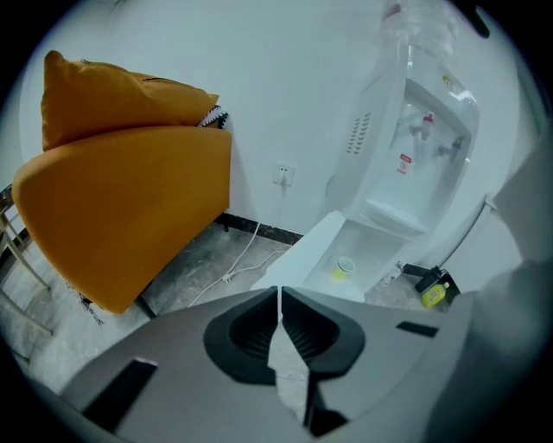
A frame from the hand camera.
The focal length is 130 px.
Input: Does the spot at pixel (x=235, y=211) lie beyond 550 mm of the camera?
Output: yep
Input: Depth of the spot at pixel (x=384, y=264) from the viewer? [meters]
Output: 0.387 m
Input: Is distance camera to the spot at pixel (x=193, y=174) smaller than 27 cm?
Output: nope
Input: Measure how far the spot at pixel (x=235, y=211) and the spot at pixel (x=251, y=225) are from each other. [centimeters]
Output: 12.2 cm
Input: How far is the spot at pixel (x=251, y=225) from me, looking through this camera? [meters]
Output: 0.740 m
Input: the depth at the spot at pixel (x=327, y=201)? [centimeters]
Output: 49.8 cm
